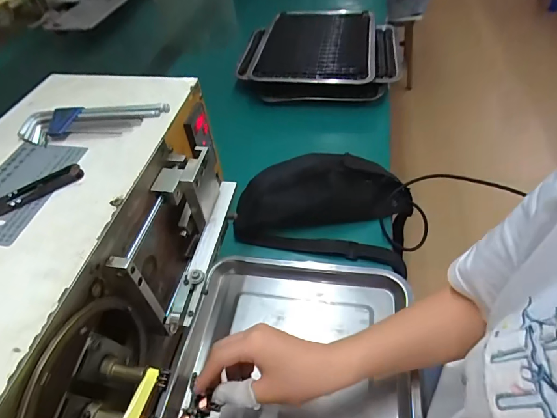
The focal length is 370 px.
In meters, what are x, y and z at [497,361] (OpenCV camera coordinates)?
(0.158, 0.110, 0.268)

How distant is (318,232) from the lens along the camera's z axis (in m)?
0.595

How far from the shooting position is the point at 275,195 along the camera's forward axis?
589mm

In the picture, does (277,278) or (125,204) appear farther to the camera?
(277,278)

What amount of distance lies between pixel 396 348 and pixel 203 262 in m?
0.215

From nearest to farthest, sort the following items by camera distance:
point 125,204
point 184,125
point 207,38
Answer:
1. point 125,204
2. point 184,125
3. point 207,38

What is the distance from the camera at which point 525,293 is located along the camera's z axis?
28.8 cm

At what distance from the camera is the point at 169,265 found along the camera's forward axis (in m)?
0.460

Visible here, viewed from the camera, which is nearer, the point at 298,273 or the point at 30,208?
the point at 30,208

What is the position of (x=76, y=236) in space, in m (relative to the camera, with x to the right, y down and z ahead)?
(-0.168, 0.022, 0.309)

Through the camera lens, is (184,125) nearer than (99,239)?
No

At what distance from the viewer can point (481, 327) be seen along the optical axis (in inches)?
14.54

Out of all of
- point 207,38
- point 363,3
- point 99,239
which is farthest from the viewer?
point 363,3

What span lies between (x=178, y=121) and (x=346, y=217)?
1.028 feet

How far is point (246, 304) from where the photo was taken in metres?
0.522

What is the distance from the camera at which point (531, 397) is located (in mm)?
234

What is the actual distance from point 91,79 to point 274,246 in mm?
342

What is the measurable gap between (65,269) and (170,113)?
213 millimetres

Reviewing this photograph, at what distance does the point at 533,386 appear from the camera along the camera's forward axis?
0.235m

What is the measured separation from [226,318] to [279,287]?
92 millimetres

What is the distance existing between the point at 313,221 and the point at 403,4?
1668 millimetres

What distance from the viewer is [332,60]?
3.404 ft

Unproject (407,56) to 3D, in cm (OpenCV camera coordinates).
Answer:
(77.1, -90.7, 221.4)
